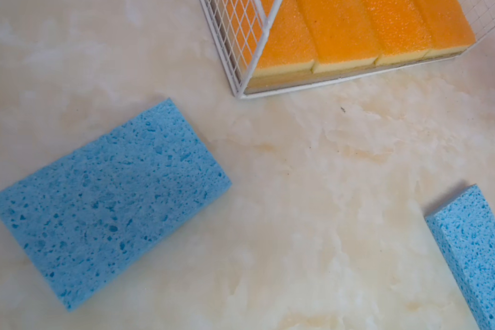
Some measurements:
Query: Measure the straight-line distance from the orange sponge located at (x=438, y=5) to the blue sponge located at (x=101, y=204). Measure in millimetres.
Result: ~384 millimetres.
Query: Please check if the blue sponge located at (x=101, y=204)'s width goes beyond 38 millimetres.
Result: Yep.
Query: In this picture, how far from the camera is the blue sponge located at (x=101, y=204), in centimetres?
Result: ~19.7 centimetres.
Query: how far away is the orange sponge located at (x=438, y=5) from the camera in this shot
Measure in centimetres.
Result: ~35.8 centimetres.
